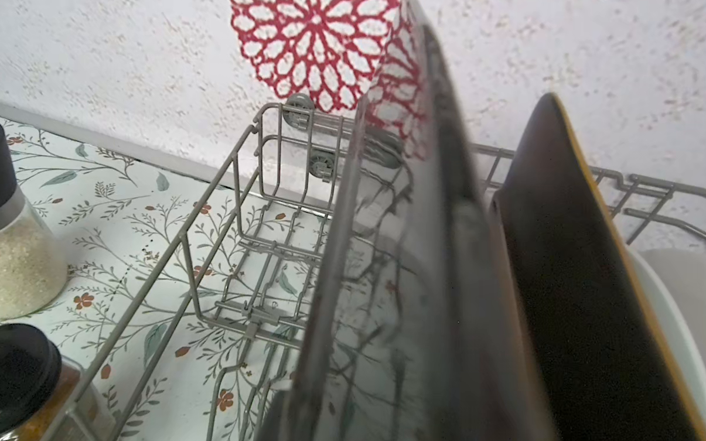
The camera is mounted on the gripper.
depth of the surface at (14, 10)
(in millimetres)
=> Roughly 396 millimetres.
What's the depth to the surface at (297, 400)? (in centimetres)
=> Roughly 10.9 centimetres.
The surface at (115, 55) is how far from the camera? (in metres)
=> Roughly 0.406 metres.
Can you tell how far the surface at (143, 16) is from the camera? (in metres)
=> Roughly 0.371 metres.
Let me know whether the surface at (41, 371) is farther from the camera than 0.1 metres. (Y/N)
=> Y.
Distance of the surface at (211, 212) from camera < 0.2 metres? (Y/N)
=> N.
